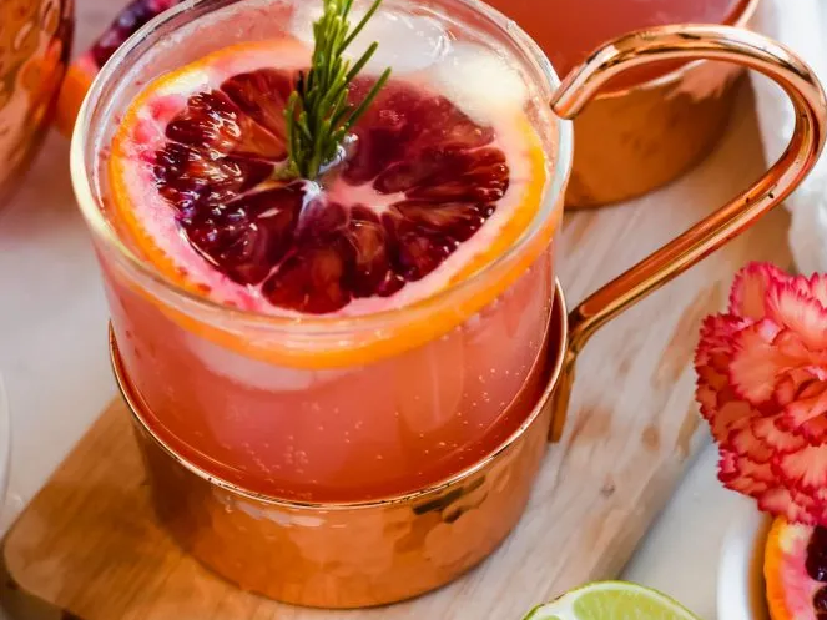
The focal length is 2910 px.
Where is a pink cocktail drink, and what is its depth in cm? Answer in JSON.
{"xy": [326, 260], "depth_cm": 48.1}
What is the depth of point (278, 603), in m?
0.53
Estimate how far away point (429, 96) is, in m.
0.51
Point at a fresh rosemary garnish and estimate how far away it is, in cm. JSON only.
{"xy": [332, 41], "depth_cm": 49.0}
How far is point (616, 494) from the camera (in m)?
0.54
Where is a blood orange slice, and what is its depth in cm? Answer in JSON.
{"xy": [337, 218], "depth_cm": 48.7}
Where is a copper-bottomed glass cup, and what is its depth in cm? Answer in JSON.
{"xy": [399, 373], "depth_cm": 48.0}
